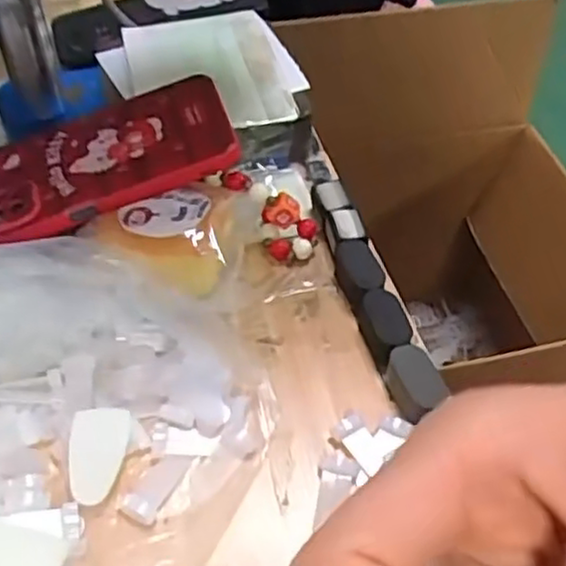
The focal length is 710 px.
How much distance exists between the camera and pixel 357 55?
0.840 metres

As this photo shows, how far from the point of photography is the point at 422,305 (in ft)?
3.965

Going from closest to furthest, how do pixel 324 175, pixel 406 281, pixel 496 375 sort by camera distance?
1. pixel 324 175
2. pixel 496 375
3. pixel 406 281

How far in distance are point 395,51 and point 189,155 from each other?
542 mm

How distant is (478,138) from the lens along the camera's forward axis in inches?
39.13

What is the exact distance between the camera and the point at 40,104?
1.453 feet

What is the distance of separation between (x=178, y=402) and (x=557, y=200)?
754mm

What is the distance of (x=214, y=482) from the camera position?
1.037 ft

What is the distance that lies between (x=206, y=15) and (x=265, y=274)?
227 mm

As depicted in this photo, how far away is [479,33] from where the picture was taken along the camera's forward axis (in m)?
0.880

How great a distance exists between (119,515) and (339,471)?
99 millimetres

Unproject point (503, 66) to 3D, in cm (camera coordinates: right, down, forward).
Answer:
(28.9, -28.3, 94.2)

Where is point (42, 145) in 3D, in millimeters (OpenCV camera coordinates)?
(-139, -79, 411)

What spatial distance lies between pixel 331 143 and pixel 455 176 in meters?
0.215

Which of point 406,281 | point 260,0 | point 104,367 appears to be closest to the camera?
point 104,367

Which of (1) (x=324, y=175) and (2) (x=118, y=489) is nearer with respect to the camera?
(2) (x=118, y=489)

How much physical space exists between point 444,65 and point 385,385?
2.150 feet

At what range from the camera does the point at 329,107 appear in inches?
35.33

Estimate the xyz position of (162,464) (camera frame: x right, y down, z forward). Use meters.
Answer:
(-0.055, 0.082, 0.317)

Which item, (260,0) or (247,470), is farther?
(260,0)

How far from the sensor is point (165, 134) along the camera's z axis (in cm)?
39.8

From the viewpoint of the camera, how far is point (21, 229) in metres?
0.383
